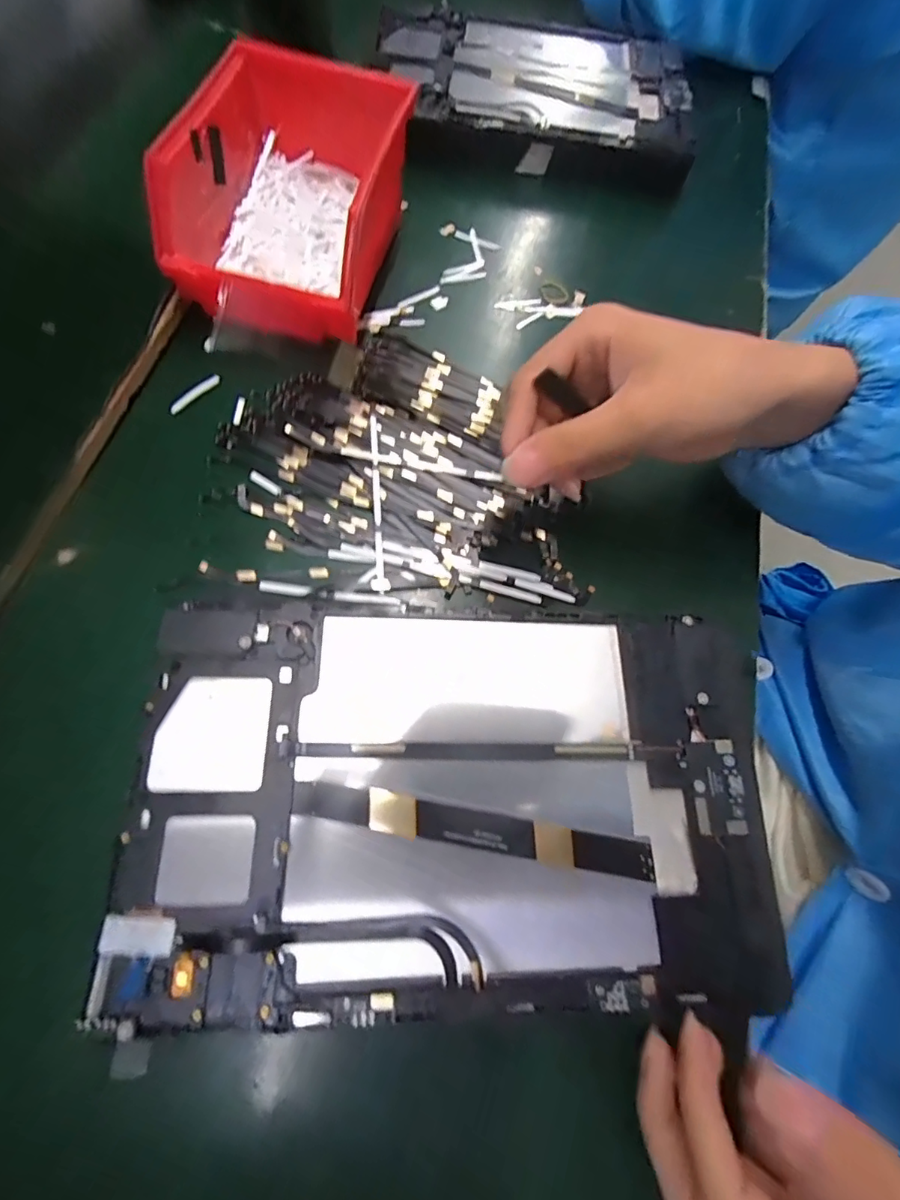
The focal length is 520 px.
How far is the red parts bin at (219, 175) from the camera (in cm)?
29.9
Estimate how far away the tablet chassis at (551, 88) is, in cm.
40.1
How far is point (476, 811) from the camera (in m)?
0.200
